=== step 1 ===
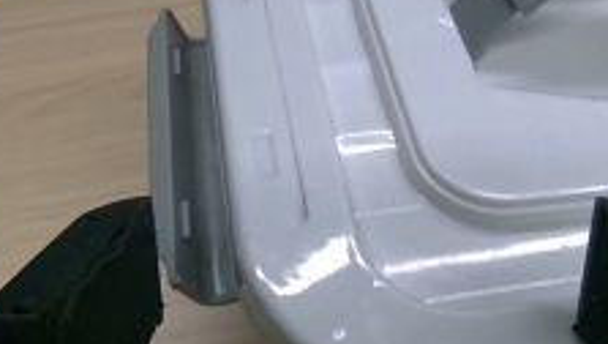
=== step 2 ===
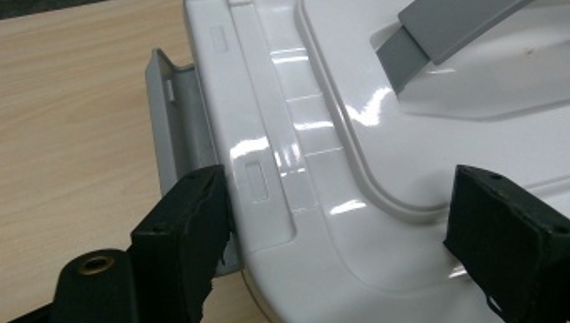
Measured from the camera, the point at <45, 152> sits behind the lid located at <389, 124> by 14 centimetres.
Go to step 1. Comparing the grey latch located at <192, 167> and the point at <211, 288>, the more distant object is the grey latch located at <192, 167>.
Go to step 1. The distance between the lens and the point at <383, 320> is 10 centimetres.
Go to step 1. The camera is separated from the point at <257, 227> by 11 centimetres.
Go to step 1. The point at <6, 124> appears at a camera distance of 30 centimetres.
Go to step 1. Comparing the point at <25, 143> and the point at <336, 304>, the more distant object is the point at <25, 143>.
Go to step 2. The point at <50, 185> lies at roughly 24 centimetres from the camera.
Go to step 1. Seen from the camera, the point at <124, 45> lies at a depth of 33 centimetres.
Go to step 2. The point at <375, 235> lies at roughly 9 centimetres from the camera.
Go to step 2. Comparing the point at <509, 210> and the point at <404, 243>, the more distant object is the point at <404, 243>.
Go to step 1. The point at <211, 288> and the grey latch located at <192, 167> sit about 3 centimetres from each other.
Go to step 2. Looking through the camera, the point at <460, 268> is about 9 centimetres away.
